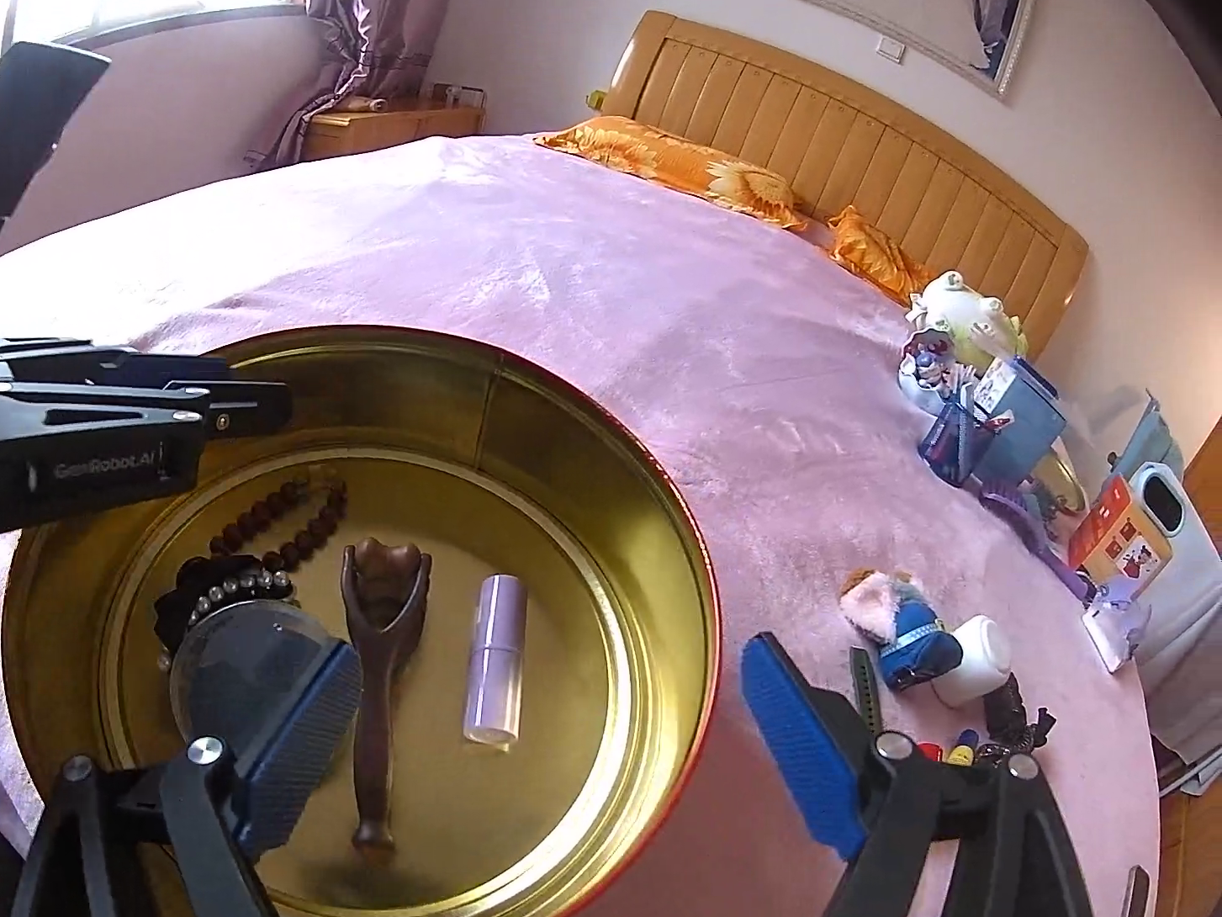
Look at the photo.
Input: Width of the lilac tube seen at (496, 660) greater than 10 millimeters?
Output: yes
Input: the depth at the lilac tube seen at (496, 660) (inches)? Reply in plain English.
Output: The depth of the lilac tube seen at (496, 660) is 8.1 inches.
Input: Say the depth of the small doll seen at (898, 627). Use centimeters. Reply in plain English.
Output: The depth of the small doll seen at (898, 627) is 27.1 centimeters.
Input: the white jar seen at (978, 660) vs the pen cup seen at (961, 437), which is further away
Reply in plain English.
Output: Measured from the camera, the farther of the white jar seen at (978, 660) and the pen cup seen at (961, 437) is the pen cup.
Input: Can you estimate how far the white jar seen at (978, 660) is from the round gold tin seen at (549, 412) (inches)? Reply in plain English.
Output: From the round gold tin seen at (549, 412) to the white jar seen at (978, 660) it is 13.4 inches.
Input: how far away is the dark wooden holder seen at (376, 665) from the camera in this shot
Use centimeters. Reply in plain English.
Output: From where the picture was taken, the dark wooden holder seen at (376, 665) is about 17.8 centimeters away.
